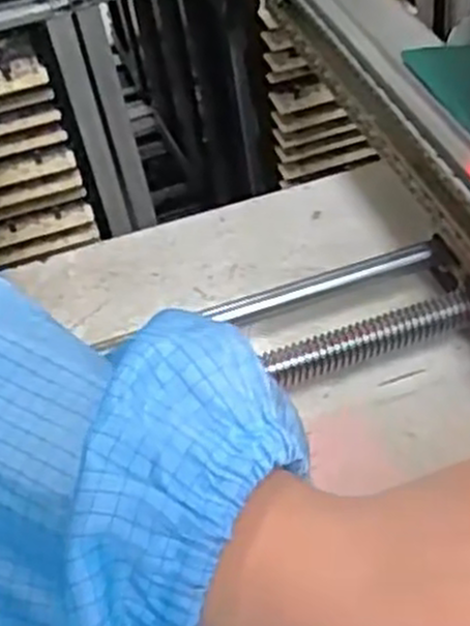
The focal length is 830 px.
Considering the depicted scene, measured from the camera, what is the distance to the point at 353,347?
432 millimetres

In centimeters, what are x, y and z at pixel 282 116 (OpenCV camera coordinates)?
(4.5, -18.2, 77.7)

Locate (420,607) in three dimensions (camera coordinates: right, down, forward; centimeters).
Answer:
(4.1, 6.4, 17.7)

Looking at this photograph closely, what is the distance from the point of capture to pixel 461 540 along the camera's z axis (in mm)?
186

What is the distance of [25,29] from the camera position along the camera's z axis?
2.236 feet

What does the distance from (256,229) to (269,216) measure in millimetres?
13

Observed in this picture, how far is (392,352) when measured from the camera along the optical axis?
0.46 m

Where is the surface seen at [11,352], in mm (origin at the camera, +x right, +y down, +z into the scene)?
(-64, 12, 245)

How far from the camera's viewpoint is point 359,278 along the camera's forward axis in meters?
0.47

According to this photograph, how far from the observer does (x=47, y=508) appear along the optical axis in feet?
0.72

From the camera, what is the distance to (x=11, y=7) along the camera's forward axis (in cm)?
69.2

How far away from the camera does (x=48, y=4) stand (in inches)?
26.82

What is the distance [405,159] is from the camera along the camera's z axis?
0.46 m

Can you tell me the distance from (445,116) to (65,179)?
42.7 cm

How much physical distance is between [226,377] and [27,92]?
21.49 inches

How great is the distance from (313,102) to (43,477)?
1.975ft
